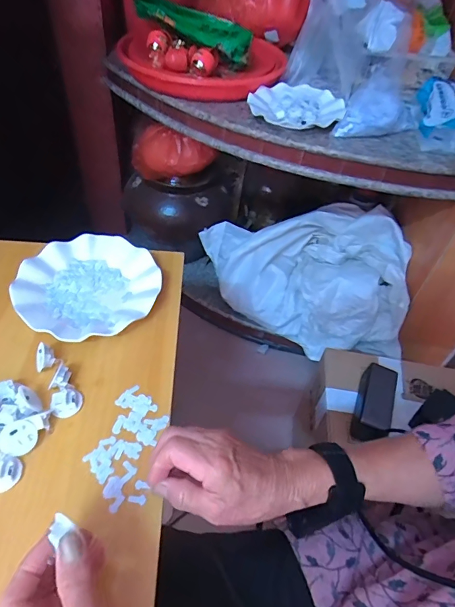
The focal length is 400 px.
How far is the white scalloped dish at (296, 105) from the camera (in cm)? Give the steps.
Opposite edges: (247, 102), (345, 110)
True size ≈ 19.9 cm
Apparent size = sqrt((345 - 247)^2 + (110 - 102)^2) = 98 px
Distance from the camera = focal length * true size / apparent size = 400 * 19.9 / 98 = 81.2 cm
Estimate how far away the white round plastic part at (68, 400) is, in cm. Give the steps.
Opposite edges: (66, 384), (66, 418)
True size ≈ 3.6 cm
Apparent size = 418 - 384 = 34 px
Distance from the camera = focal length * true size / apparent size = 400 * 3.6 / 34 = 42.4 cm
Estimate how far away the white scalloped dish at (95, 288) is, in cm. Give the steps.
Opposite edges: (9, 288), (162, 288)
True size ≈ 20.5 cm
Apparent size = 162 - 9 = 153 px
Distance from the camera = focal length * true size / apparent size = 400 * 20.5 / 153 = 53.6 cm
